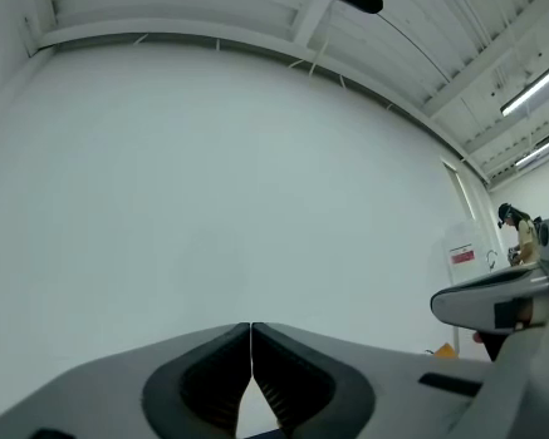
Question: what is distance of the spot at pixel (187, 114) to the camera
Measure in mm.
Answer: 723mm

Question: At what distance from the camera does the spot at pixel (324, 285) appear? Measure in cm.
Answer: 65.3cm

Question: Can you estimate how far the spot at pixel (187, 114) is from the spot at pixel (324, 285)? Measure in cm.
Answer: 89.4cm

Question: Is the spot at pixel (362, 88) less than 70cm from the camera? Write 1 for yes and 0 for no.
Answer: 0

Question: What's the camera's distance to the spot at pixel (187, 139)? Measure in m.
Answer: 0.671m

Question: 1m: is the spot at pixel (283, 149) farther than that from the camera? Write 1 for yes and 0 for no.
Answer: 0

